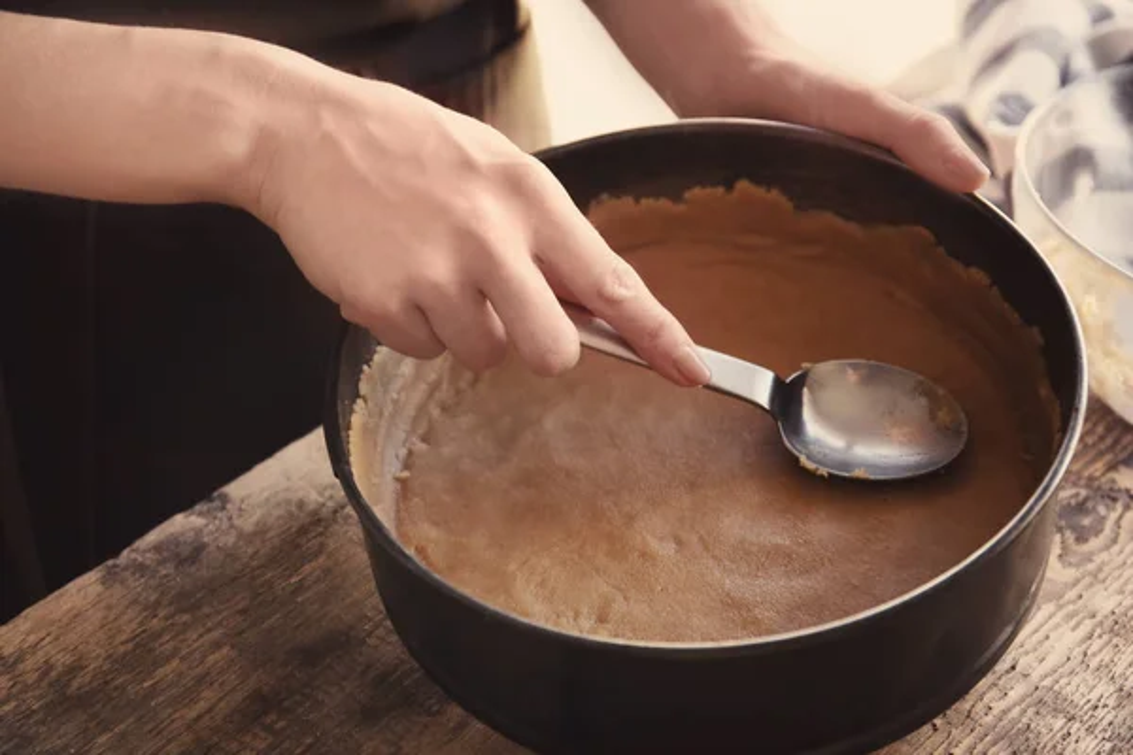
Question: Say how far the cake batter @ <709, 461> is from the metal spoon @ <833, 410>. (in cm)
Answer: 3.9 cm

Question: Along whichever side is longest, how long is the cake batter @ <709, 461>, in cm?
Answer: 19.5 cm

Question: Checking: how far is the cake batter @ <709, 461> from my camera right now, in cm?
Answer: 54.3 cm

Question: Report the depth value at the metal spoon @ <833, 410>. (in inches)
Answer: 21.5 in

